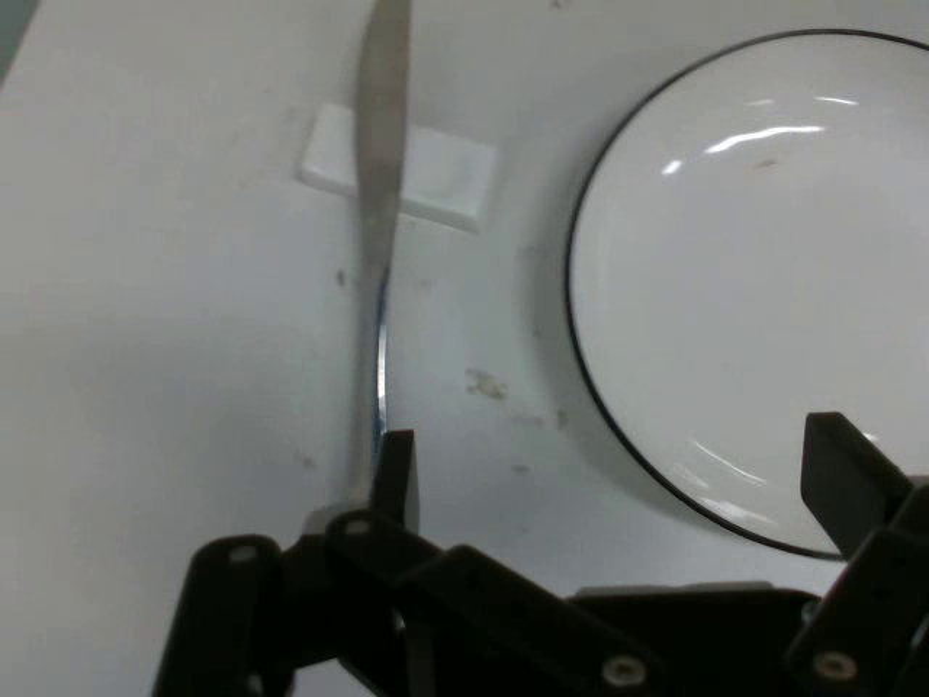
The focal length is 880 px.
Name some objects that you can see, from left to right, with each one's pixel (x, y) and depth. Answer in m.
- silver table knife: [381, 119], 0.342 m
- white rectangular block: [449, 180], 0.336 m
- white plate: [749, 257], 0.329 m

